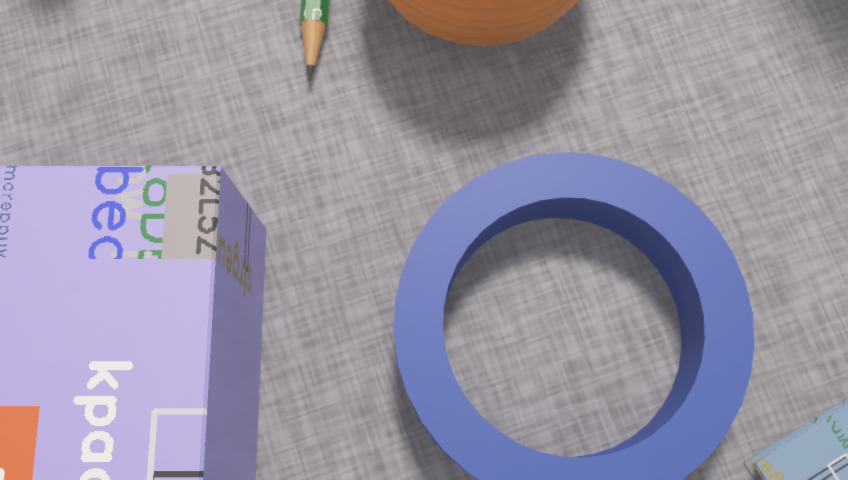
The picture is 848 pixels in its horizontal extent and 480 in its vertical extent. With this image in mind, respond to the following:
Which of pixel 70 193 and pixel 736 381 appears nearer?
pixel 70 193

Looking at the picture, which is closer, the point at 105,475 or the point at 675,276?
the point at 105,475

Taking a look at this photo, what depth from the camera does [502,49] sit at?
0.299 meters

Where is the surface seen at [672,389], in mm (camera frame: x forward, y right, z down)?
(270, 77, 46)

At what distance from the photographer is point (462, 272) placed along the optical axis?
0.280m

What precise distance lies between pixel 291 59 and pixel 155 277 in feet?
0.371

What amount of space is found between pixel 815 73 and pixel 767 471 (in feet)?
0.444

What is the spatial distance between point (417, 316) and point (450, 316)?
2.6 cm

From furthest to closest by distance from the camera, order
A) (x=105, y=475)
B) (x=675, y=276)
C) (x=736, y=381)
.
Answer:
1. (x=675, y=276)
2. (x=736, y=381)
3. (x=105, y=475)

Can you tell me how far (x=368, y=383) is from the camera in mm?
272

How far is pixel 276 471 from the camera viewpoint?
266mm

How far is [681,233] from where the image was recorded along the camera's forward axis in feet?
0.848

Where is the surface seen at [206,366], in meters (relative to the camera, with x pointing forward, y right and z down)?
(0.208, -0.052, 0.030)

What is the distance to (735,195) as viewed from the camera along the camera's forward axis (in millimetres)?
286

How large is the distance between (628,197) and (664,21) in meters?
0.078

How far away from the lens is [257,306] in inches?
10.54

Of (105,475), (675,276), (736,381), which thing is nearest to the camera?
(105,475)

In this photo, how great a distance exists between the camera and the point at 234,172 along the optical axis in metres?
0.288

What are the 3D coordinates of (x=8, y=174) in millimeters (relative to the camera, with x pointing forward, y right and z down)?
(219, -105, -16)

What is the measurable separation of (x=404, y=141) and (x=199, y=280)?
10.2 centimetres

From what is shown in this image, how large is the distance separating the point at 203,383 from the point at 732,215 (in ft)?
0.582

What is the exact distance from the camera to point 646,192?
10.30 inches
